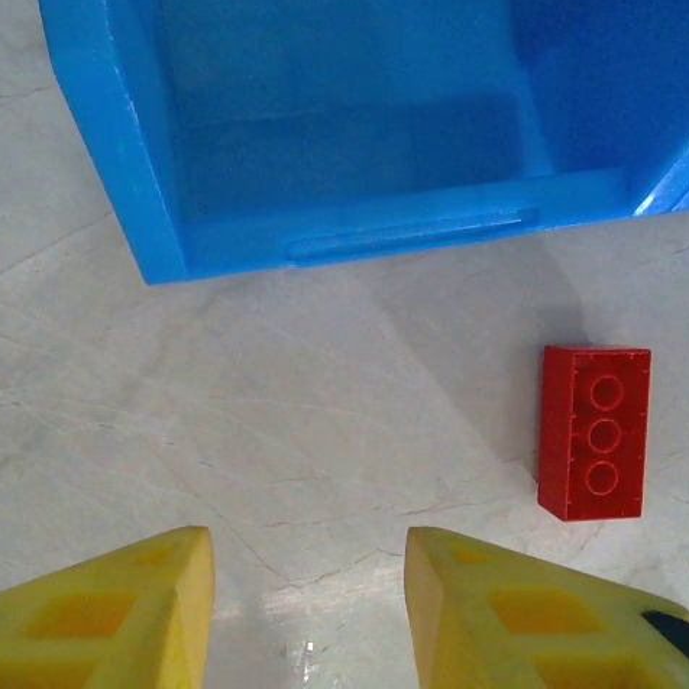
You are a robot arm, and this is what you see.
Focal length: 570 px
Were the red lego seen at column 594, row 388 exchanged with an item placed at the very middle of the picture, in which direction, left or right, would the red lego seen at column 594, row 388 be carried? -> Left
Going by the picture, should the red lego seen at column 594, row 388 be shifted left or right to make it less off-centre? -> Left
